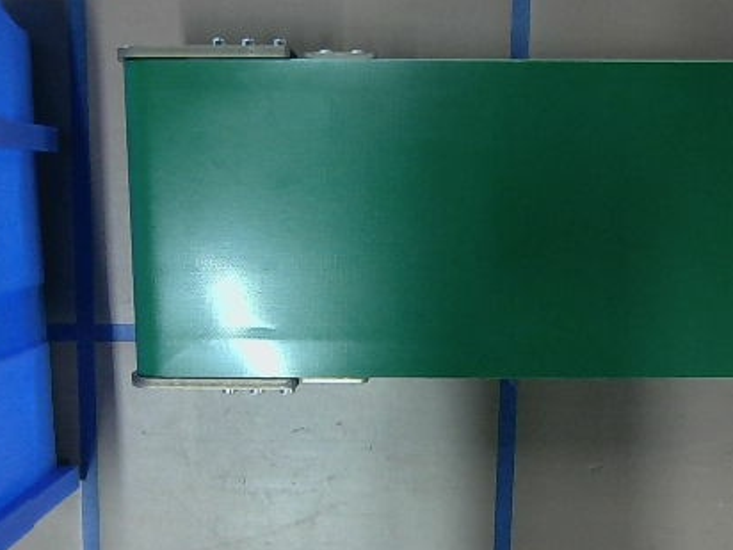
From the camera's viewpoint, is pixel (449, 237) closer in than pixel (648, 465)?
A. No
B. Yes
B

From the camera's viewpoint, is pixel (303, 399) closer in than pixel (289, 251)?
A. No
B. Yes
A

What's the range from the camera to pixel (660, 451)?
A. 46.1 cm
B. 23.7 cm
A

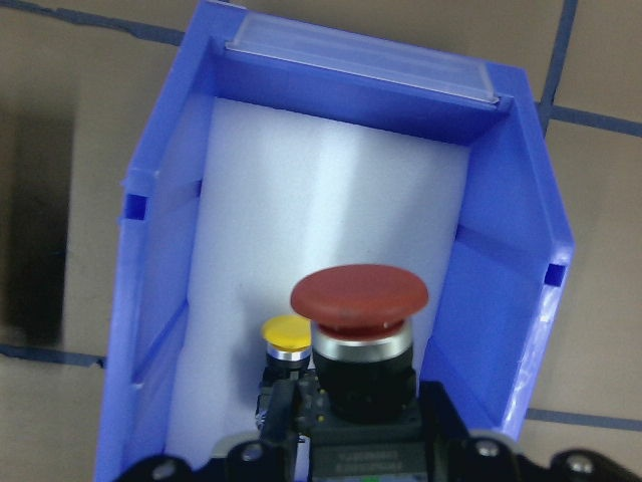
From the camera's viewpoint, is pixel (129, 387) closer in than pixel (111, 220)?
A. Yes
B. No
A

From the camera's viewpoint, is pixel (261, 114) closer in than pixel (572, 254)?
A. No
B. Yes
A

What's the range from the camera to pixel (59, 420)?
A. 36.1 cm
B. 71.4 cm
A

